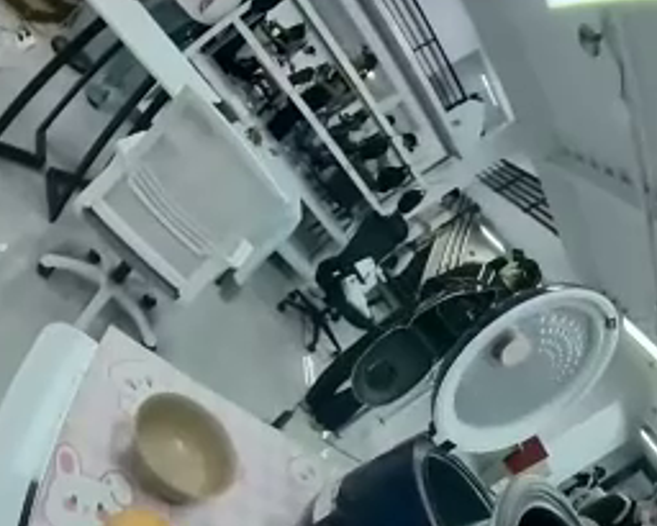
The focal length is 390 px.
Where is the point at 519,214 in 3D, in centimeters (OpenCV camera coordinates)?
(221.3, -71.8, 455.9)

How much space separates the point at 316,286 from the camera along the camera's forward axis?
3385 millimetres

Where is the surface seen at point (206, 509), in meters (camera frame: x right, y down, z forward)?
(-0.146, 0.238, 0.373)

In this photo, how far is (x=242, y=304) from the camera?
2.620 m

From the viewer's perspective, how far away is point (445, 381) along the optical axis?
0.370m

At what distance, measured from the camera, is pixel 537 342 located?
39.6 cm

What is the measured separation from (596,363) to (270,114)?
3594mm

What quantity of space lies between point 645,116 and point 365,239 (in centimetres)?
219.4

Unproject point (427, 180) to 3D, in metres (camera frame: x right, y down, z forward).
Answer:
(0.872, -0.796, 3.800)

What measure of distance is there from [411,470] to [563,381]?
0.928ft

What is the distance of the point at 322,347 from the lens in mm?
3030

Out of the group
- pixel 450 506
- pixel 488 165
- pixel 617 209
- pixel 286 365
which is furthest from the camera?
pixel 488 165

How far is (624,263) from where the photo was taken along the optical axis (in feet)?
10.594

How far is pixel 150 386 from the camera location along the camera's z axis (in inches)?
18.10

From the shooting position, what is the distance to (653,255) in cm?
263.7

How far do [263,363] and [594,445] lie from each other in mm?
3689

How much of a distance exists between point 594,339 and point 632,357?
4.332 metres

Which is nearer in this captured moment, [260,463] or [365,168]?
[260,463]

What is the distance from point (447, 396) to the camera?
15.26 inches

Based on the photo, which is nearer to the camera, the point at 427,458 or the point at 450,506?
the point at 427,458

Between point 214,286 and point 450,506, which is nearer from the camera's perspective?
point 450,506

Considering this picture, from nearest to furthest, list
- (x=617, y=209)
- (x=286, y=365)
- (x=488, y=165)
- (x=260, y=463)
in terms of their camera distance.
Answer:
(x=260, y=463), (x=286, y=365), (x=617, y=209), (x=488, y=165)

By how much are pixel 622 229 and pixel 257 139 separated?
9.908ft
